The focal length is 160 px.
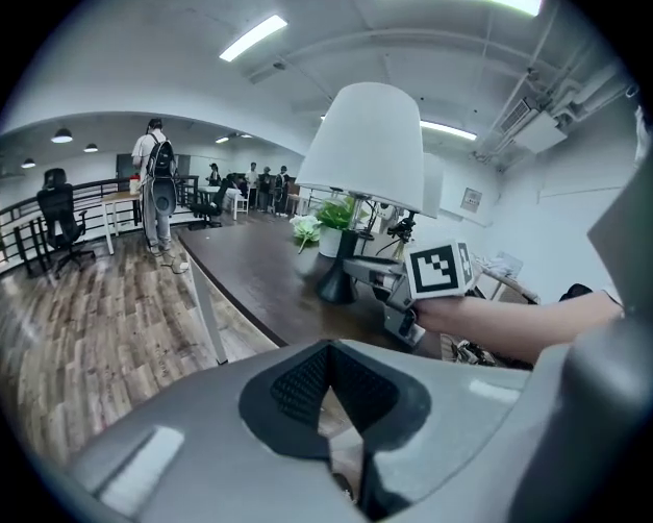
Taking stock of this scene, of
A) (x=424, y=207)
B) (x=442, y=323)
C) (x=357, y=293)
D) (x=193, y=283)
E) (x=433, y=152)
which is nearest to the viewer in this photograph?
(x=442, y=323)

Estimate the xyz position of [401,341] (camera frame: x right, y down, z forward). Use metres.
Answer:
(0.124, 0.132, 0.229)

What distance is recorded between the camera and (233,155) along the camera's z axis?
14.476ft

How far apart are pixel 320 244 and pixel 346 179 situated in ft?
1.141

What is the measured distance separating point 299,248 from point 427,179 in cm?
44.0

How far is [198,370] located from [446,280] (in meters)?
1.105

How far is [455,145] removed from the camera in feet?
8.029

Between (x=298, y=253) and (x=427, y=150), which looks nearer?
(x=298, y=253)

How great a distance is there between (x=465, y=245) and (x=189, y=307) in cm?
146.7

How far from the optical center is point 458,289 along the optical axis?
0.143 m

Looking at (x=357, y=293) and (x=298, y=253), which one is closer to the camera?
(x=357, y=293)

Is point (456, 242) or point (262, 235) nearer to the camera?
point (456, 242)

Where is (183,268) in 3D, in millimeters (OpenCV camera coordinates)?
(-1438, 65, 1266)

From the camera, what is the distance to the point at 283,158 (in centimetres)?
425.3

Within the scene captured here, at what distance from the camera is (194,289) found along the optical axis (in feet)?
1.562

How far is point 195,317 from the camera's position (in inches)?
34.70

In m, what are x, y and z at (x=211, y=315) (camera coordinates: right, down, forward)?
(-0.483, 0.226, 0.559)

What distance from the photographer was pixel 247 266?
33.6 cm

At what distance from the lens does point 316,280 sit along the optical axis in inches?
13.74

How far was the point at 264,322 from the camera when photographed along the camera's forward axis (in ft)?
0.670

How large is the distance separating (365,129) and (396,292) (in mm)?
211

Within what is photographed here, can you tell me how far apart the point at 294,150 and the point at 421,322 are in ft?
15.827

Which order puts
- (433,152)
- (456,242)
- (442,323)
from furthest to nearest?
(433,152), (442,323), (456,242)
